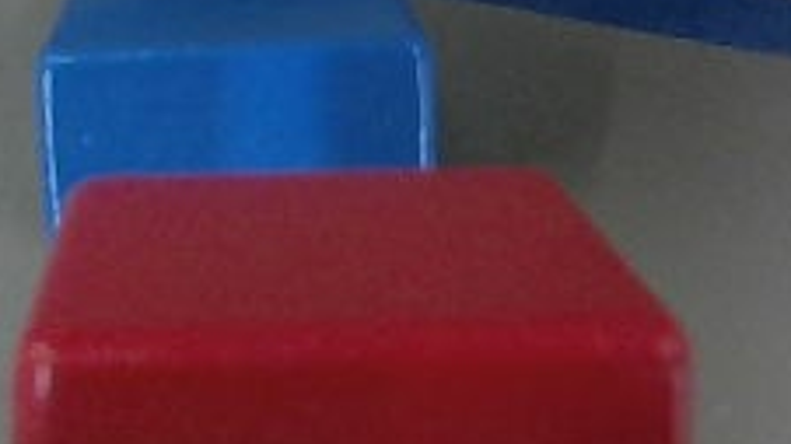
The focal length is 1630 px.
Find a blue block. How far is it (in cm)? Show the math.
Location: (173, 68)
Endpoints: (41, 105), (424, 41)
Size in pixels = √((424 - 41)² + (105 - 41)²) = 388 px
Physical size ≈ 4.8 cm
Distance from the camera = focal length · physical size / size in pixels = 1630 · 4.8 / 388 = 20.2 cm
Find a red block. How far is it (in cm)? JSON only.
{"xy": [351, 431], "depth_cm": 11.9}
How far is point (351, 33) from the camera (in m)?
0.204
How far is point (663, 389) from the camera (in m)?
0.118
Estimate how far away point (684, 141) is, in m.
0.253
